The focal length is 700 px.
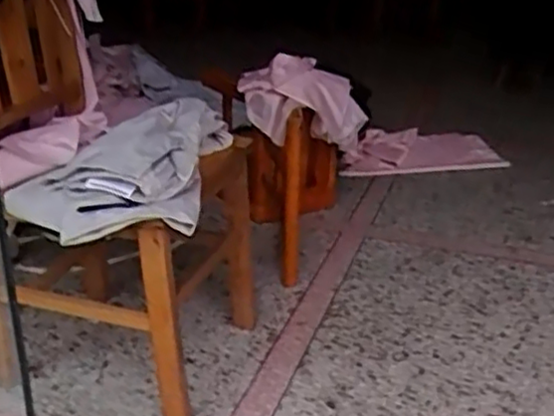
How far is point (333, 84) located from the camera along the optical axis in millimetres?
1783

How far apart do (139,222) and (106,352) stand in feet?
1.49

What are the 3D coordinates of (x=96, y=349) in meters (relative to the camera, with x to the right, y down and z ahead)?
(-0.352, 0.277, 1.384)

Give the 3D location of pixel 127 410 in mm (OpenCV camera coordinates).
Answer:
(-262, 356, 1244)

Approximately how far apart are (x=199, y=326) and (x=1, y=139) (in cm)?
54.6

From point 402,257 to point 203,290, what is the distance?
0.48m

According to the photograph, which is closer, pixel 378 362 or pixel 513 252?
pixel 378 362

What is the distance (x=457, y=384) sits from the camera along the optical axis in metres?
1.30

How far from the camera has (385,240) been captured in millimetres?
1759

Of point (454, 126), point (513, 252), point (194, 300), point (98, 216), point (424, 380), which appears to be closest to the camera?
point (98, 216)

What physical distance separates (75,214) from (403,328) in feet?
2.40

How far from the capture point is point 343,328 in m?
1.44

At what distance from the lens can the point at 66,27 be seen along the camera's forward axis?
1291mm

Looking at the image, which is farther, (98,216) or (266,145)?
(266,145)

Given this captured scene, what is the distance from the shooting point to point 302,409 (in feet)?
4.08

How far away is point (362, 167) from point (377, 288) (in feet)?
2.18

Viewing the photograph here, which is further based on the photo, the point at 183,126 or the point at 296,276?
the point at 296,276

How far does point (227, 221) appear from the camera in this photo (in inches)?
54.56

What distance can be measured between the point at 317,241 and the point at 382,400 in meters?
0.57

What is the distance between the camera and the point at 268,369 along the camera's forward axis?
1.34 meters

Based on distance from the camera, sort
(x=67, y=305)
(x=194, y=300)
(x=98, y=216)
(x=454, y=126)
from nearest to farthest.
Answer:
(x=98, y=216)
(x=67, y=305)
(x=194, y=300)
(x=454, y=126)

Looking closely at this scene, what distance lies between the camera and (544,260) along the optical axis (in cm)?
166.4

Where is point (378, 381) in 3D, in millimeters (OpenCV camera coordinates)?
(189, 323, 1302)
